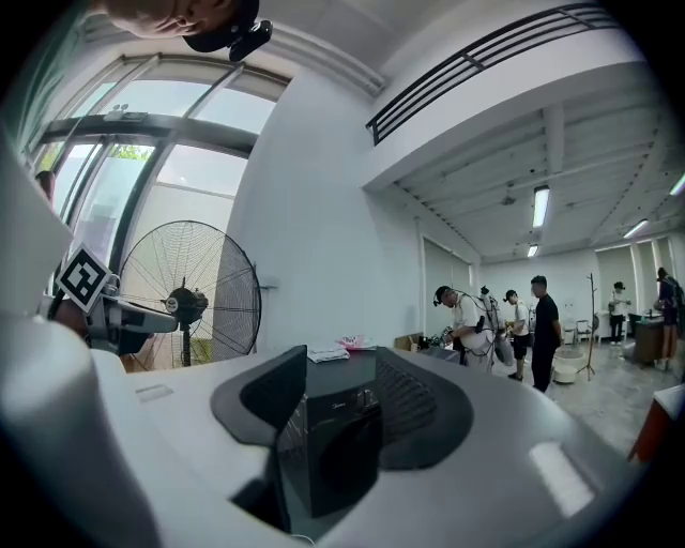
Operator: Estimate the camera's range to point (x=347, y=157). I need it in metres.
Robot: 1.62
Operator: Estimate the camera's range to point (x=468, y=169). I need it in metres.
Robot: 1.37
Operator: Estimate the camera's range to point (x=393, y=249). I need it in metres.
Robot: 1.82
Operator: Estimate the camera's range to point (x=417, y=290). I need it in metres.
Robot: 2.00
Operator: Estimate the camera's range to point (x=214, y=208). I need it in metres.
Robot: 1.16
Operator: Estimate the camera's range to point (x=290, y=213). I need it in metres.
Robot: 1.21
